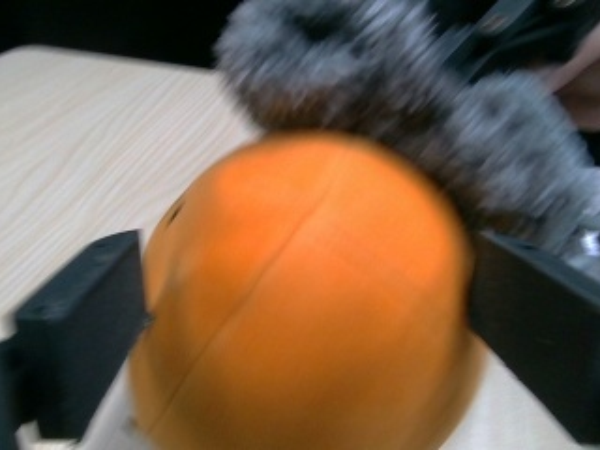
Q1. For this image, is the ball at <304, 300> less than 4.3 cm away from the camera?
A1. no

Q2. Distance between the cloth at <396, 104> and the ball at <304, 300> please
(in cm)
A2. 6.2

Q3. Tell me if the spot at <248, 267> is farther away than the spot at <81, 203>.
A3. no

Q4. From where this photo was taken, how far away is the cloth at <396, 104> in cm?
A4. 11.7

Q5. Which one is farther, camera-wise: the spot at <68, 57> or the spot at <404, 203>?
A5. spot at <68, 57>

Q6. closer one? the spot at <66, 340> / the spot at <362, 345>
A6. spot at <66, 340>

